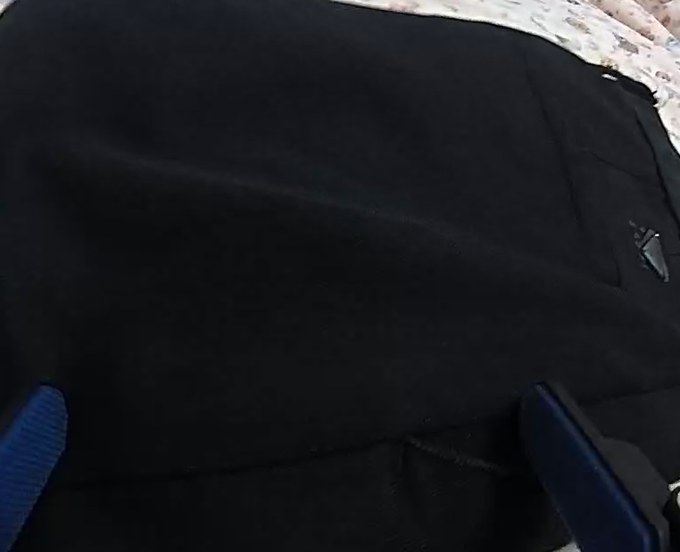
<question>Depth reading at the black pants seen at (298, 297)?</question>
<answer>120 mm</answer>
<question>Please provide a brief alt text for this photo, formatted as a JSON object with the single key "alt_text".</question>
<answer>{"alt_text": "A black garment lying on a light patterned fabric, with two blue gripper fingers in the foreground"}</answer>
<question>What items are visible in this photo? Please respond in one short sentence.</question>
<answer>The photo shows a black garment, a light patterned fabric beneath it, and two blue gripper fingers.</answer>
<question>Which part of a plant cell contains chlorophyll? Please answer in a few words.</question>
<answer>The chloroplasts.</answer>
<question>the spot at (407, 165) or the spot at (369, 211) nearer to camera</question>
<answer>The spot at (369, 211)</answer>
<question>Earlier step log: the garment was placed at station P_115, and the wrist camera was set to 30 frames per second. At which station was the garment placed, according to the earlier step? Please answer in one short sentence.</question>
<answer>The garment was placed at station P_115.</answer>
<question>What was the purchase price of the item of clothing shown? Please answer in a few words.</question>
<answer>It cannot be determined from the photo.</answer>
